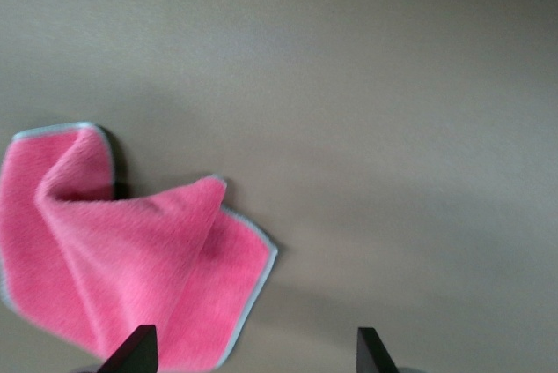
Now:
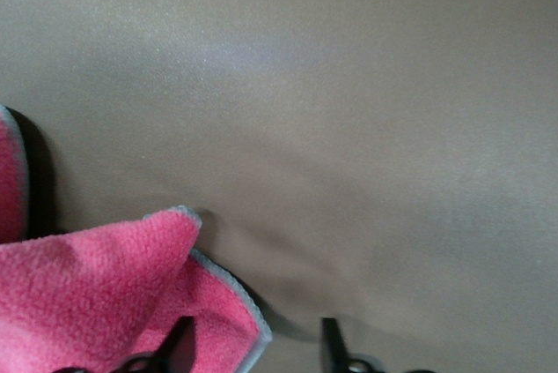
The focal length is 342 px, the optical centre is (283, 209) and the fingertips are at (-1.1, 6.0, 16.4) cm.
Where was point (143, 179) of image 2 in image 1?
[185, 161]
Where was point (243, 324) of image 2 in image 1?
[258, 250]
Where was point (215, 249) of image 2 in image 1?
[236, 203]
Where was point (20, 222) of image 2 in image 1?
[112, 194]
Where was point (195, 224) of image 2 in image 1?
[223, 185]
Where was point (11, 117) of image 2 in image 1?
[100, 129]
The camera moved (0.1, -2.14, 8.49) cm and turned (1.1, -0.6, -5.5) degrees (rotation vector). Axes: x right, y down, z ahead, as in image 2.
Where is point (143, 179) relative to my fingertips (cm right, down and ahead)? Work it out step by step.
Match in image 1: (185, 161)
Lens distortion: small
Corrected for the turn = (185, 161) rotated by (-1.1, 0.6, 5.5) degrees = (194, 159)
Disparity in x = 194 − 143 = 51 px
Pixels from centre = 194 − 283 = -89 px
Depth = (focal length × move right − pixels from centre × move ahead) / disparity = (342 × 0.1 − (-89) × 8.49) / 51 = (34.2 − (-755.61)) / 51 = 789.81 / 51 = 15.5 cm
Right of the camera = (x − centre x) × depth / focal length = (143 − 283) × 15.5 / 342 = -6.3 cm
Down from the camera = (y − centre y) × depth / focal length = (179 − 209) × 15.5 / 342 = -1.4 cm
Offset = (right, down, depth) − fingertips = (-6.3, -1.4, 15.5) − (-1.1, 6.0, 16.4) = (-5.2, -7.4, -0.9) cm
Between the fingers? no
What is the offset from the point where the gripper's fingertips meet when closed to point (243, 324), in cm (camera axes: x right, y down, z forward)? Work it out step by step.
Match in image 1: (258, 250)
Lens distortion: small
Corrected for the turn = (258, 250) rotated by (-1.1, 0.6, 5.5) degrees = (257, 254)
Disparity in y = 254 − 324 = -70 px
Pixels from centre = 254 − 209 = 45 px
Depth = (focal length × move down − pixels from centre × move ahead) / disparity = (342 × (-2.14) − 45 × 8.49) / (-70) = (-731.88 − 382.05) / (-70) = -1113.93 / (-70) = 15.9 cm
Right of the camera = (x − centre x) × depth / focal length = (243 − 283) × 15.9 / 342 = -1.9 cm
Down from the camera = (y − centre y) × depth / focal length = (324 − 209) × 15.9 / 342 = 5.3 cm
Offset = (right, down, depth) − fingertips = (-1.9, 5.3, 15.9) − (-1.1, 6.0, 16.4) = (-0.8, -0.7, -0.5) cm
Between the fingers? yes
